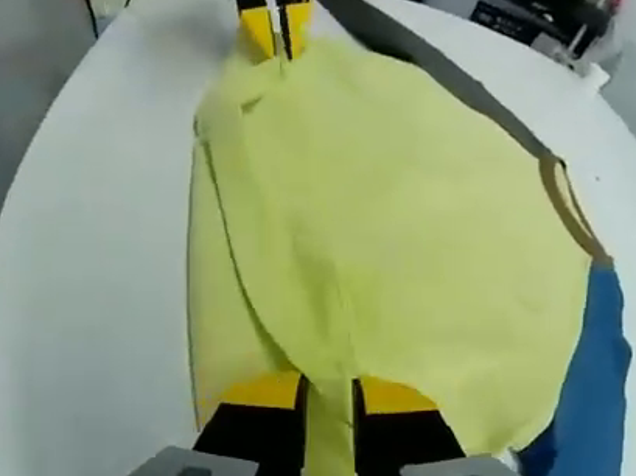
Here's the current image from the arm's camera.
Question: Work out how far the surface at [262, 383] is from the camera's viewpoint. (in cm) Return JSON.
Answer: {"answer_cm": 9.9}

Question: So how far away from us is the surface at [304, 193] in this picture (cm)? Return JSON.
Answer: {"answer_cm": 18.0}

Question: At what distance from the camera does the surface at [535, 58] appear (cm)? Return JSON.
Answer: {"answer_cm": 56.3}

